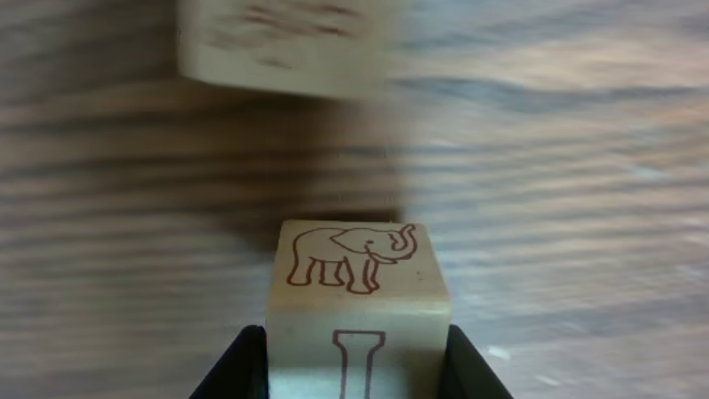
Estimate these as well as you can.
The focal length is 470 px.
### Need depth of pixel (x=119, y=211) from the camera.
~107 mm

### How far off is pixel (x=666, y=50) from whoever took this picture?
~101 mm

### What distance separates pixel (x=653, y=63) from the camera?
~102 mm

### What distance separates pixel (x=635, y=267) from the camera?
~125 mm

